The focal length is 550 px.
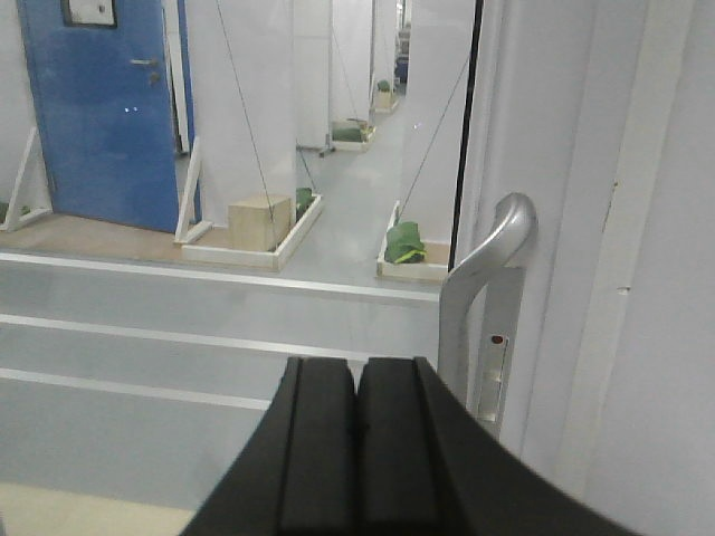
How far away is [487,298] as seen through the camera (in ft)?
1.45

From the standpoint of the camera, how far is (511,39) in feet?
1.27

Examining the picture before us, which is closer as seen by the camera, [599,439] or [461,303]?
[461,303]

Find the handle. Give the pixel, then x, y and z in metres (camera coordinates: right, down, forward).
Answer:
(456, 302), at (0.075, 0.040, 0.406)

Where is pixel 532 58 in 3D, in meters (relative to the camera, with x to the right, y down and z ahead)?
(0.123, -0.131, 0.386)

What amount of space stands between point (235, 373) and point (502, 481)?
45.6 cm

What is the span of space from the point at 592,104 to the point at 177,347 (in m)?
0.41

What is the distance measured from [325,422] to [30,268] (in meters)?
0.53

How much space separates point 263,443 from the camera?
88mm

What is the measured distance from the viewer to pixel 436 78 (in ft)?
1.49

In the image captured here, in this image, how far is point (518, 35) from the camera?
384 millimetres

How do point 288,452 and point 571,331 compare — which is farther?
point 571,331

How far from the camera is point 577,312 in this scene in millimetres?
440

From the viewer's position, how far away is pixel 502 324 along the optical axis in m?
0.45

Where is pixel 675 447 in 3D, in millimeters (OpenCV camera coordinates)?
(277, 172, 480)

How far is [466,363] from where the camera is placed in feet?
1.42

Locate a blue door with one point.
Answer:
(102,112)

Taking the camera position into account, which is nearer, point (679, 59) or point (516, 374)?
point (679, 59)

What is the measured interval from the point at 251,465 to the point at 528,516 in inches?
1.54
